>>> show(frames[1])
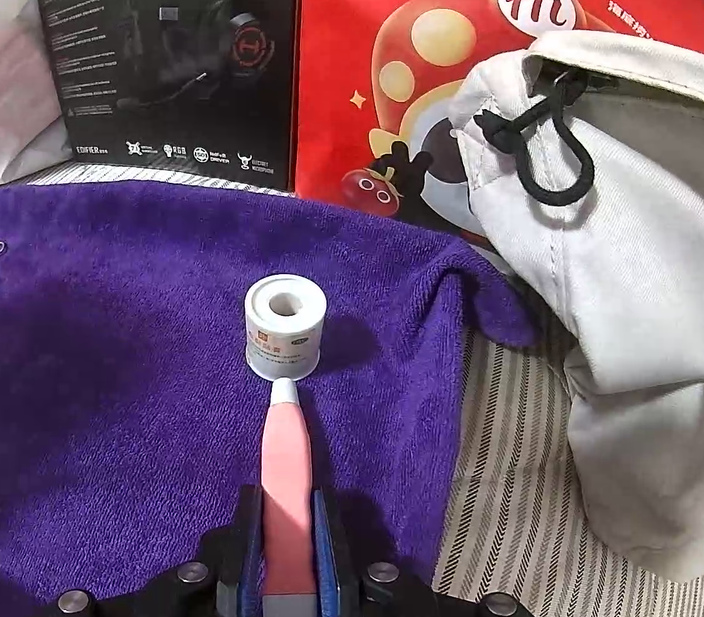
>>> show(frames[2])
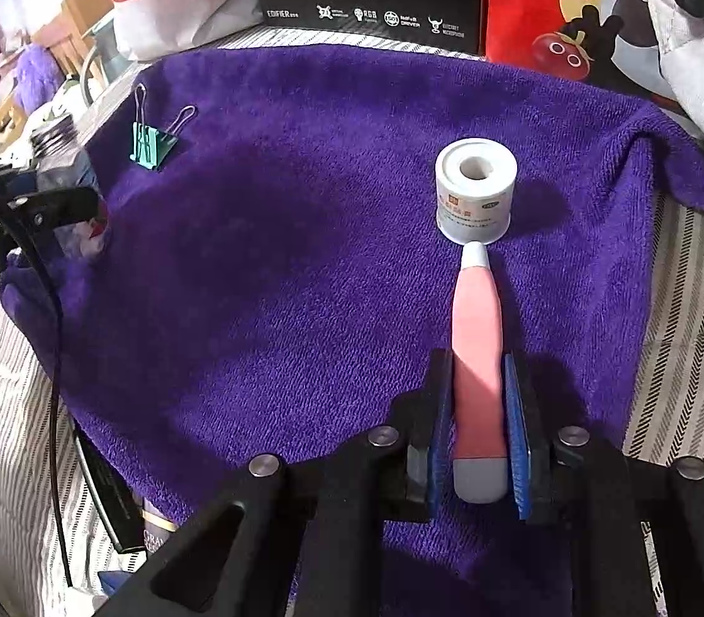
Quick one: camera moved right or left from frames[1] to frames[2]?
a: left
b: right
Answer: a: left
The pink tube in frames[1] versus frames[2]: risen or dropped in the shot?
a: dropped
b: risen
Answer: a: dropped
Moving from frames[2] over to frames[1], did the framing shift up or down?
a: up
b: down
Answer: a: up
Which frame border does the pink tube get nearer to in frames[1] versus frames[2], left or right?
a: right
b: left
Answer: b: left
